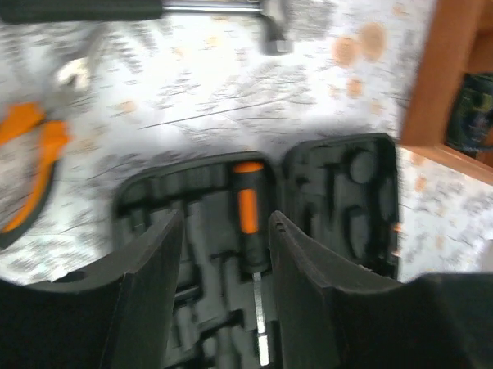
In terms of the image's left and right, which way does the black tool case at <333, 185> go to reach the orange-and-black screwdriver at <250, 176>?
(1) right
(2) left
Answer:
2
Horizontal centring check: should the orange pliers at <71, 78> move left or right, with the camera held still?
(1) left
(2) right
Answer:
2
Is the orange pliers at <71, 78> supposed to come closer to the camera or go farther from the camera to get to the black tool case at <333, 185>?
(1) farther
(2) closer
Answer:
1
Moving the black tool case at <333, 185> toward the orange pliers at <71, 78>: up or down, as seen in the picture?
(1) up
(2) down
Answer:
1
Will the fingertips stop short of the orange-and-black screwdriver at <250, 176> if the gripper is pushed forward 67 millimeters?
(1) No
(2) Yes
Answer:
2
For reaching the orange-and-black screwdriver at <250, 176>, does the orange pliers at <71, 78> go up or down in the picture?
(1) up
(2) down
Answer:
2
